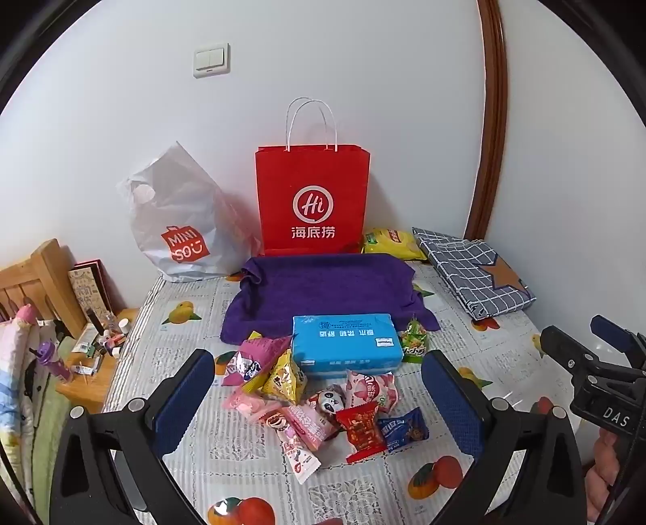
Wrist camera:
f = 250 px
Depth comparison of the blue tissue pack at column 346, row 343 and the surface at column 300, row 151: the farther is the surface at column 300, row 151.
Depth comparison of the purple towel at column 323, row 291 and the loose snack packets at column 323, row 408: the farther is the purple towel.
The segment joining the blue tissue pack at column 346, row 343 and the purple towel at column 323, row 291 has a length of 19.2 cm.
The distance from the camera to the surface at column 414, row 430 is 26.0 cm.
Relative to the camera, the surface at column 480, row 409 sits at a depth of 6.0 cm.
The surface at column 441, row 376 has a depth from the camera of 8.6 cm.
